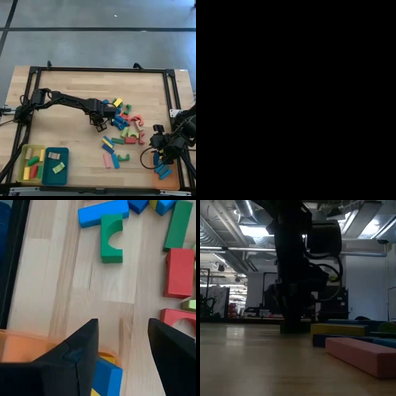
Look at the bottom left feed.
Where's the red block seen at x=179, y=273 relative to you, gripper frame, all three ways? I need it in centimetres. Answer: To get to the red block seen at x=179, y=273: 7.8 cm right, 0.7 cm up and 12.0 cm forward.
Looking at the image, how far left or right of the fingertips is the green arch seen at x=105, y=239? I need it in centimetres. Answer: For the green arch seen at x=105, y=239: 1.5 cm left.
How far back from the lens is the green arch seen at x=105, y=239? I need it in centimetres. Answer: Roughly 23.9 cm.
